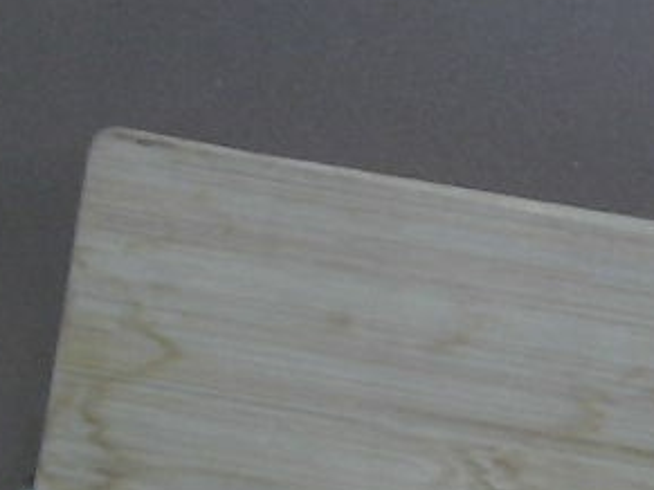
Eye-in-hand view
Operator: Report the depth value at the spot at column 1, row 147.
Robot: 19.5 cm
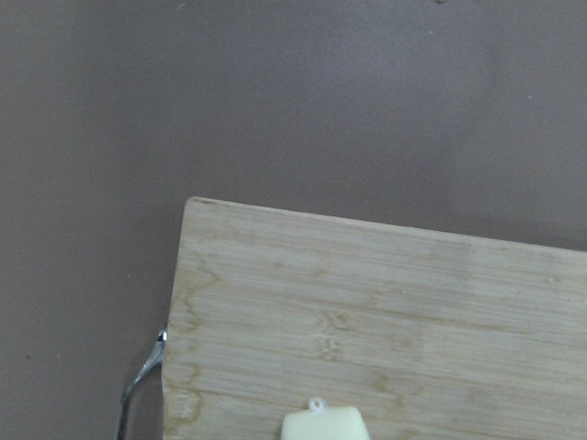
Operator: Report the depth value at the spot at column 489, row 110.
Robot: 20.7 cm
